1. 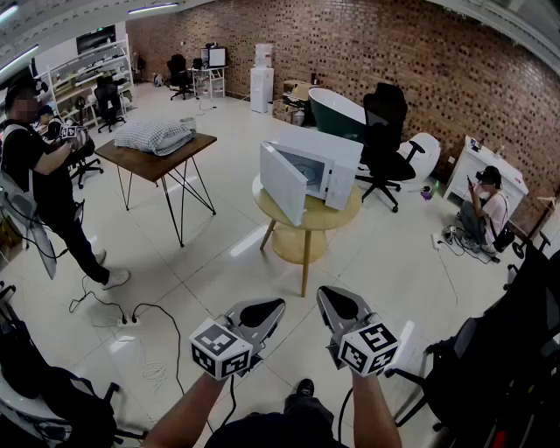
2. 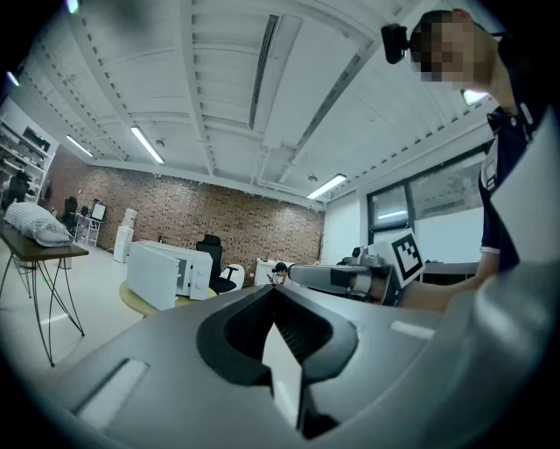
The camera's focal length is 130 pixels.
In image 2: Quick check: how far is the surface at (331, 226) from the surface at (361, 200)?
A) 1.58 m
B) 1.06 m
B

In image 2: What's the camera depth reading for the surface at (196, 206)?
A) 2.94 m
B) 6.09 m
A

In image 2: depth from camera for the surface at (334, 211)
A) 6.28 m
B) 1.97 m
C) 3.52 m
C

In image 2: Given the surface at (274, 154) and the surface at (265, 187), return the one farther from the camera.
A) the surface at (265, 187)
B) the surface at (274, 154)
A

